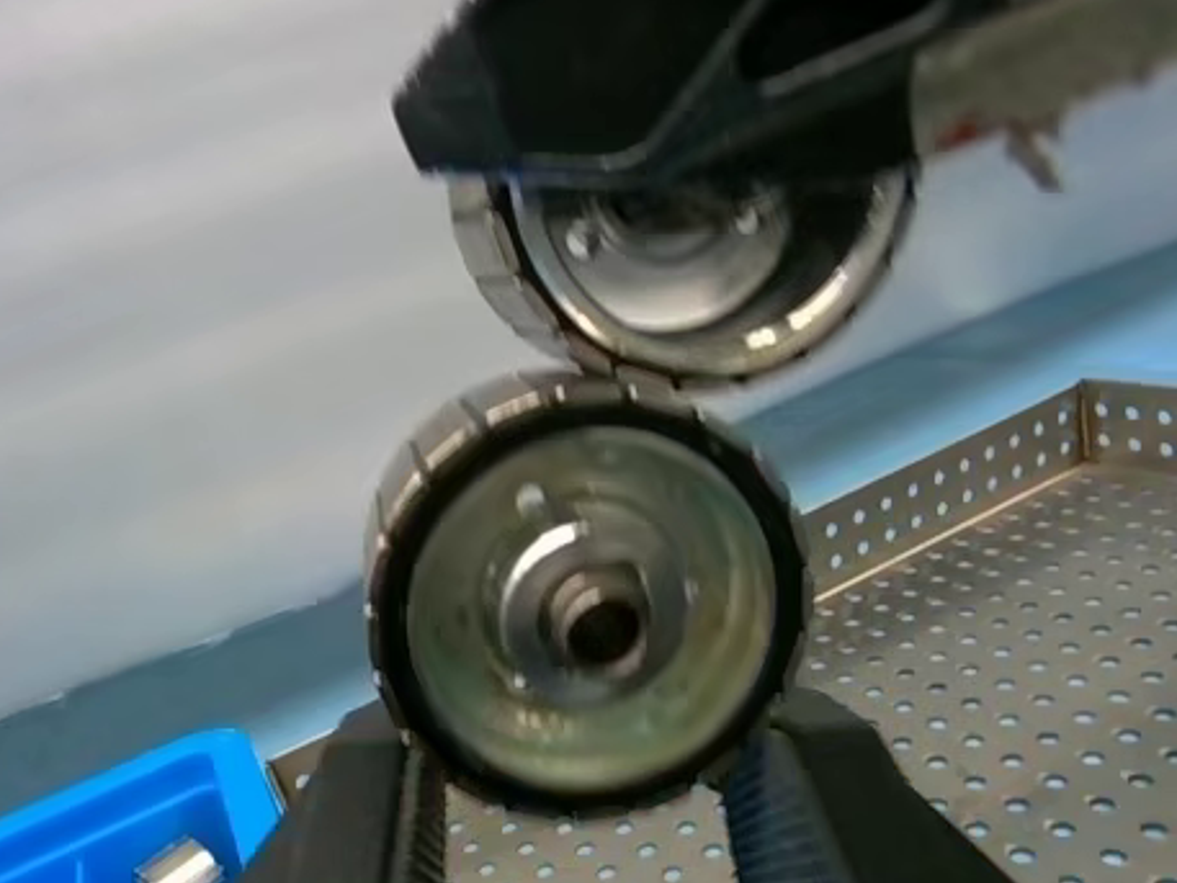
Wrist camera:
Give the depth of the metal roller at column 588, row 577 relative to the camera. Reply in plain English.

Estimated at 8 cm.

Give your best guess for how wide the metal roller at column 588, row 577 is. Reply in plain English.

That'd be about 4 cm.

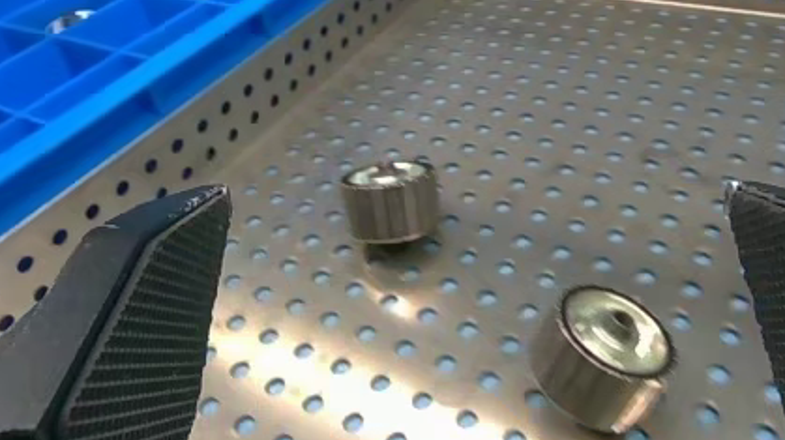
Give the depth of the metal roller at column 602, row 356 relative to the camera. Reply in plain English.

Estimated at 20 cm.

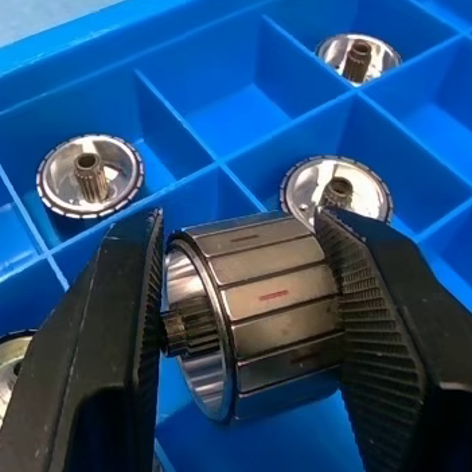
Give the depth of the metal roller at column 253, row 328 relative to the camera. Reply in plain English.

Estimated at 8 cm.

